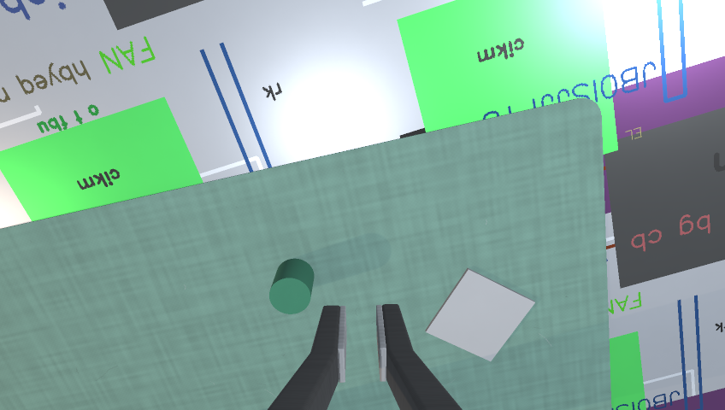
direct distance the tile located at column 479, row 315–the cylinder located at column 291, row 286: 6.5 in
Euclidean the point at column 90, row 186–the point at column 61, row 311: 4.6 in
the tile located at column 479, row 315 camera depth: 14.1 in
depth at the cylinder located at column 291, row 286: 12.2 in
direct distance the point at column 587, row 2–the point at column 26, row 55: 15.3 in
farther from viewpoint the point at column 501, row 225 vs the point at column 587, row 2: The point at column 501, row 225
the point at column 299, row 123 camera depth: 12.0 in
